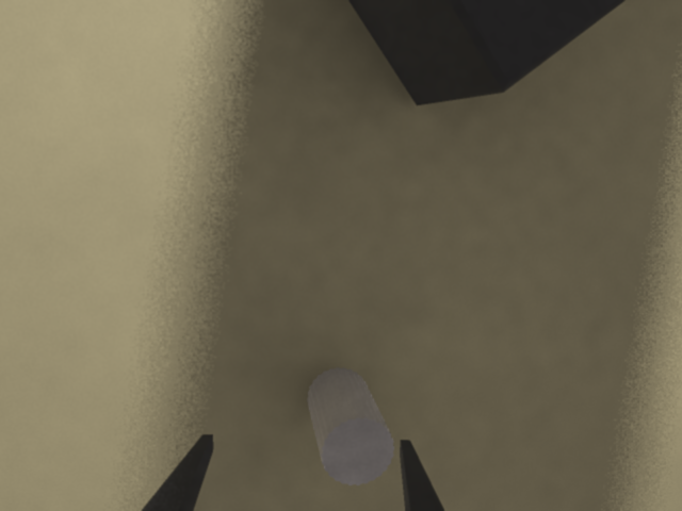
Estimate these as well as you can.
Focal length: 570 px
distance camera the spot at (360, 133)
6.0 inches
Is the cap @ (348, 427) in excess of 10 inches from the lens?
no
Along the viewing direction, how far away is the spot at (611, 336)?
7.0 inches
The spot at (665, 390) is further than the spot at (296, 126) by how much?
1.5 inches
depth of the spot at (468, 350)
6.7 inches
